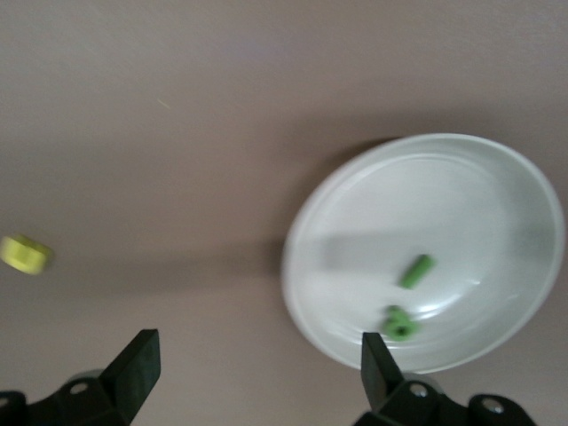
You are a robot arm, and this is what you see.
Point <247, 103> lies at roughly 227 millimetres from the camera.
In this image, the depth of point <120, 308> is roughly 286 millimetres.
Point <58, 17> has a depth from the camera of 207 millimetres.
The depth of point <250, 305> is 286 millimetres.
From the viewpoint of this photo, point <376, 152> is 214 millimetres away.
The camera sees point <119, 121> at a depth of 230 millimetres.
